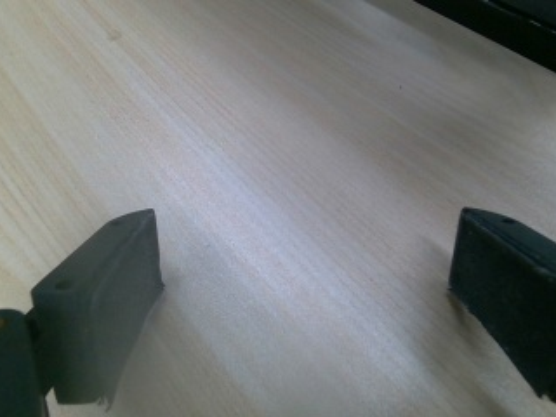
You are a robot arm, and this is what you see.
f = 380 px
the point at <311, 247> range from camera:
10.8 centimetres
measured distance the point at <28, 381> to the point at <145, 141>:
9.1 centimetres
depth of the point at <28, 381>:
4.9 centimetres
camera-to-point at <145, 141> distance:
12.6 centimetres
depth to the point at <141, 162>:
12.2 centimetres
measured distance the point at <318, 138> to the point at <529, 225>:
6.8 centimetres
